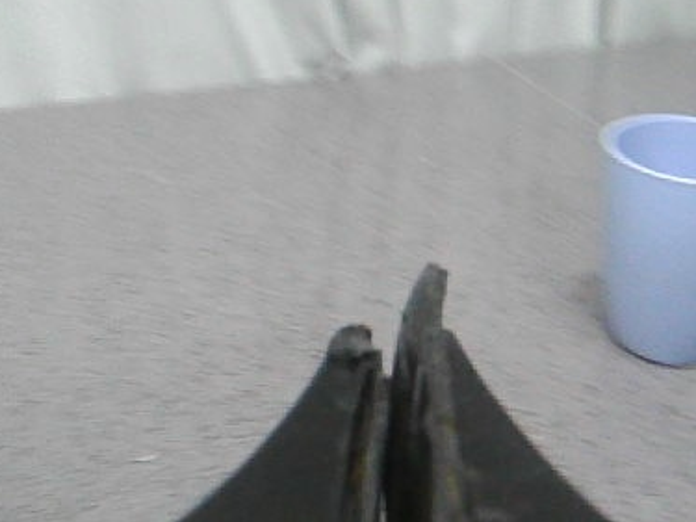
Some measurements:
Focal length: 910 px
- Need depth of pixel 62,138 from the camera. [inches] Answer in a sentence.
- The camera is 27 inches from pixel 62,138.
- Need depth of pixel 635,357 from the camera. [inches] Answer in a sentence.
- The camera is 18 inches from pixel 635,357.
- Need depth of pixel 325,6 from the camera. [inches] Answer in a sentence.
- The camera is 30 inches from pixel 325,6.
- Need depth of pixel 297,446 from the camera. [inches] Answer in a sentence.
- The camera is 4 inches from pixel 297,446.
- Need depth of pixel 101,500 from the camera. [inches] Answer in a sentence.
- The camera is 15 inches from pixel 101,500.
